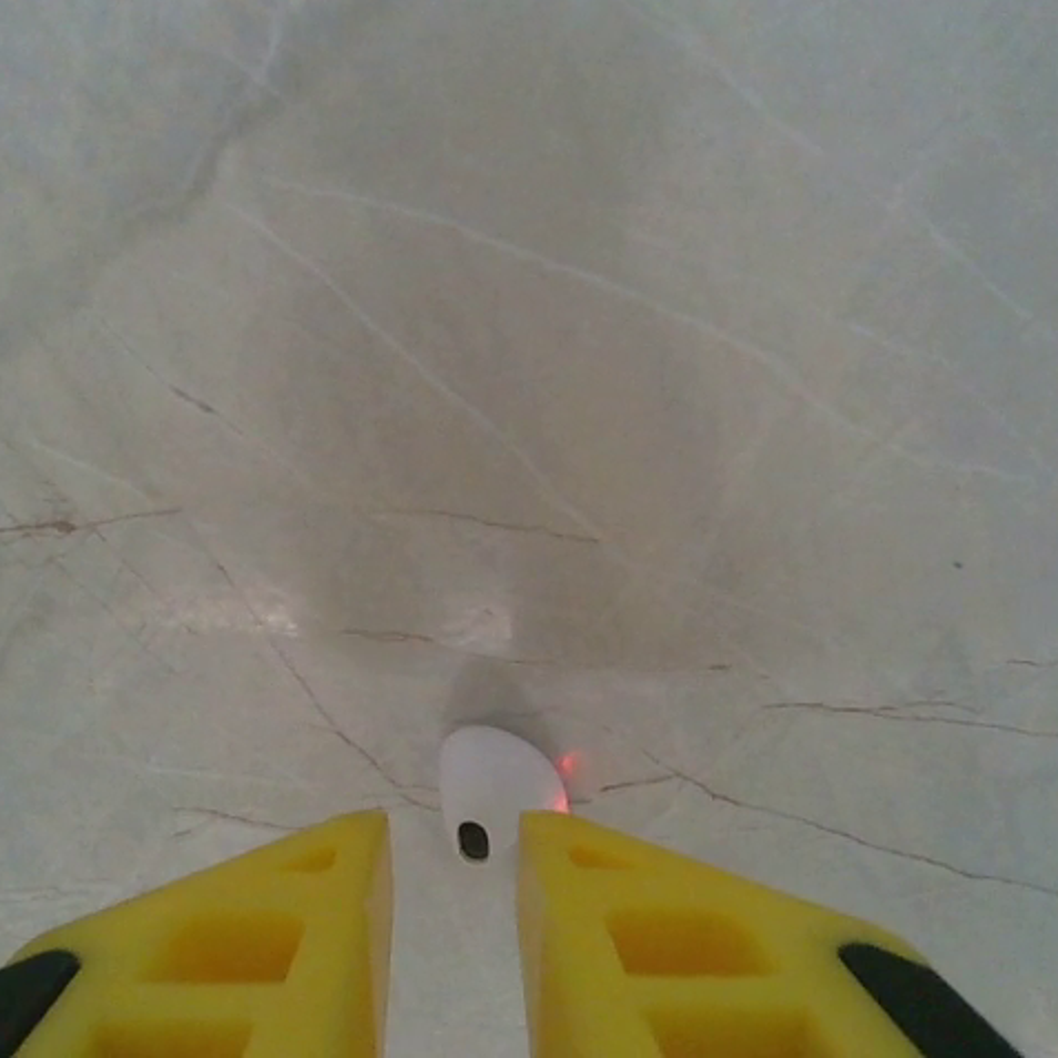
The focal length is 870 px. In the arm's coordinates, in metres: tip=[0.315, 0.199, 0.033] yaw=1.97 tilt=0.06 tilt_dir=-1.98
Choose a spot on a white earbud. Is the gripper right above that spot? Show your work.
White earbud: at (495, 779)
Going straight down, the gripper lands at: (457, 739)
Gap right in the image ≈ 0.004 m
Gap up in the image ≈ -0.005 m
Image right, in the arm's axes = (cos(yaw), sin(yaw)) = (cos(1.97), sin(1.97)) = (-0.389, 0.921)
Image up, in the arm's axes = (-sin(yaw), cos(yaw)) = (-0.921, -0.389)
Move = gap right × image right + gap up × image up = 0.004 × (-0.389, 0.921) + (-0.005) × (-0.921, -0.389) = (0.003, 0.006) m
New position = tip + move = (0.315, 0.199) + (0.003, 0.006) = (0.318, 0.205) m
Distance to move = √(0.003² + 0.006²) = 0.007 m
Lined up (within 0.02 m)? 0.007 < 0.02, so yes
